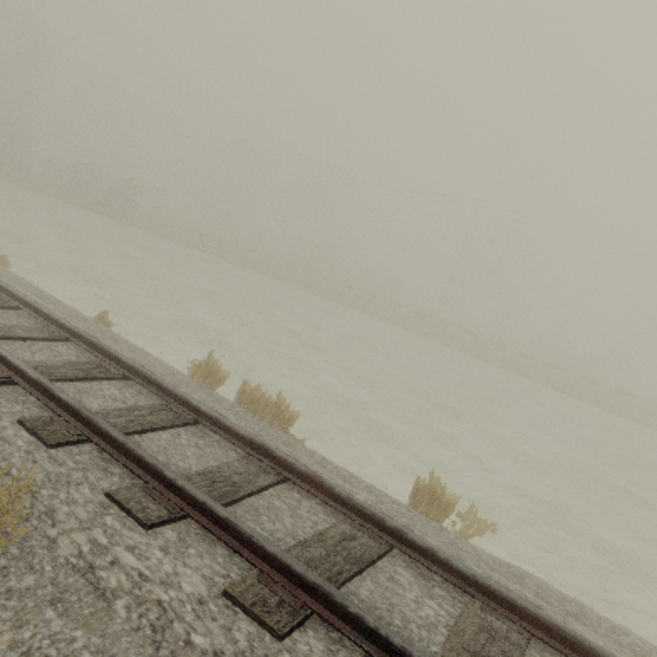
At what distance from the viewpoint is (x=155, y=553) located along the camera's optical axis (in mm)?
4264

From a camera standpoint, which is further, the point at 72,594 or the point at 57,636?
the point at 72,594

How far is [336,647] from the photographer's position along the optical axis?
3965 mm

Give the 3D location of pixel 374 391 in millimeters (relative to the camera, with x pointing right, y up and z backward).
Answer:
(1544, -2025, -17857)

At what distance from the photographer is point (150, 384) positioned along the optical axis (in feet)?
24.2

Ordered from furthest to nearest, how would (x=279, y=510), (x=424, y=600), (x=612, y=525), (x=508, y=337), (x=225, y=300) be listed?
1. (x=508, y=337)
2. (x=225, y=300)
3. (x=612, y=525)
4. (x=279, y=510)
5. (x=424, y=600)

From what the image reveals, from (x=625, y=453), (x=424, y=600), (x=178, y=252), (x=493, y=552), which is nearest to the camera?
(x=424, y=600)

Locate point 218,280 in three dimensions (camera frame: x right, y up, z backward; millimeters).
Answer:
(-6063, 2722, -29860)

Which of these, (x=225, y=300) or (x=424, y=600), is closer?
(x=424, y=600)

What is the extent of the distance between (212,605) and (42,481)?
74.1 inches

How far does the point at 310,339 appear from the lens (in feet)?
74.9

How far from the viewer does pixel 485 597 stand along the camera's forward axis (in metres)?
5.10

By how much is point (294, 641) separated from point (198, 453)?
267cm

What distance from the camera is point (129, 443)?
530 cm

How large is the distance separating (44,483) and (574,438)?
799 inches

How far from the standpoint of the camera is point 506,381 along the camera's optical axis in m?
30.2

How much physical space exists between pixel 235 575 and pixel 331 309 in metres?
30.4

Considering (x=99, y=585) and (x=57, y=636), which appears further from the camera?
(x=99, y=585)

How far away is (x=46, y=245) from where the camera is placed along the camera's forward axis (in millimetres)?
22498

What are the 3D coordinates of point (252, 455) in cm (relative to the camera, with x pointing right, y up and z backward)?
(-88, -145, -639)

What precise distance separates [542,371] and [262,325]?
2157 centimetres
